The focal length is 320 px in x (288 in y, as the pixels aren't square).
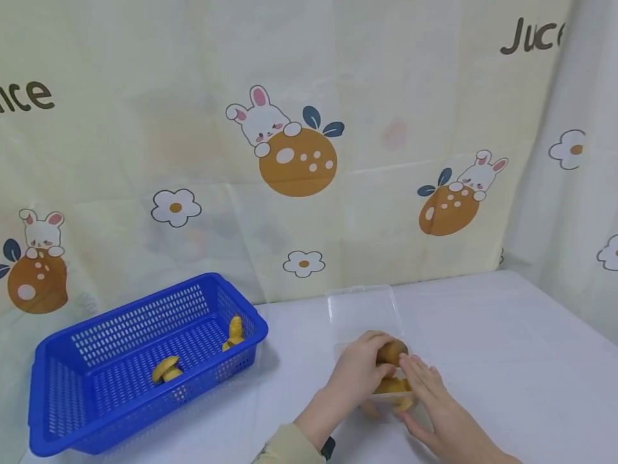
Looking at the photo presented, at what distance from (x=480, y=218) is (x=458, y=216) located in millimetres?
54

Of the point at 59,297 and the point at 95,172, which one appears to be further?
the point at 59,297

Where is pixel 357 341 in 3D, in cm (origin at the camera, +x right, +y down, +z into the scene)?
(6.9, 17.2, 44.9)

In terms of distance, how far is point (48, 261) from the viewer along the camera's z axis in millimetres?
579

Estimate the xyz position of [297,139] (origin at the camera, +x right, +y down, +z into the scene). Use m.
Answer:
(-0.020, -0.169, 0.518)

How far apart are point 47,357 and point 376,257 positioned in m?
0.645

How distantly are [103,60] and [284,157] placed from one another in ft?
0.974

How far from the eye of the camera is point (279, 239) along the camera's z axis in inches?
25.13

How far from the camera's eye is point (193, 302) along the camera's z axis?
2.331ft

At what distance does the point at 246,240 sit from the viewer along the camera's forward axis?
2.112 ft

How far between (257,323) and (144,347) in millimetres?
272

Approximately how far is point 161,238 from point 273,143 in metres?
0.311

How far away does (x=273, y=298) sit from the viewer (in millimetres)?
746

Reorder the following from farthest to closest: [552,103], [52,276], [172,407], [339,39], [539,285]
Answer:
[539,285]
[552,103]
[52,276]
[172,407]
[339,39]

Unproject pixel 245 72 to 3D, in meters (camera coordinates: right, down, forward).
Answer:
(-0.093, -0.259, 0.459)

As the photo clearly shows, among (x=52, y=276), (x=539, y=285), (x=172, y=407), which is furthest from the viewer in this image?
(x=539, y=285)

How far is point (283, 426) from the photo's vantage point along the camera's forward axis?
38.6 centimetres

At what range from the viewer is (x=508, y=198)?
68.3 centimetres

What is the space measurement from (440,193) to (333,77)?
32.9 cm

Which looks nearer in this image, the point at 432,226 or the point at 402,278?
the point at 432,226

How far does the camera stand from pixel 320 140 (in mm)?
525

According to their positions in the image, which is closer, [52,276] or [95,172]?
[95,172]

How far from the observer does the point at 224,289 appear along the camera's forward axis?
670 mm
